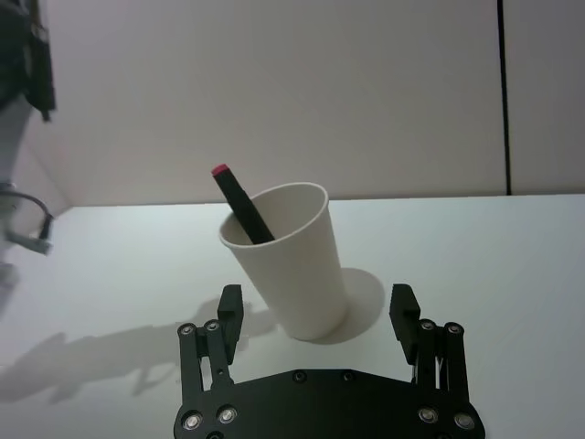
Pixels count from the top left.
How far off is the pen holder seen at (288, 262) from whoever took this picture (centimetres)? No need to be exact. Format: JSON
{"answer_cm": 25}
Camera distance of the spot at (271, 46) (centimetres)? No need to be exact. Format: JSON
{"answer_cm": 41}
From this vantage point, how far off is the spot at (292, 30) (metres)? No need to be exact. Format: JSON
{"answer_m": 0.39}
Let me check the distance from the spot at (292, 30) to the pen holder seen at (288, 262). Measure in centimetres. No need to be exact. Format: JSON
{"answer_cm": 27}
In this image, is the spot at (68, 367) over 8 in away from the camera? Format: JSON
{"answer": true}
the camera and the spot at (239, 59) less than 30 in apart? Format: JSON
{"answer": true}
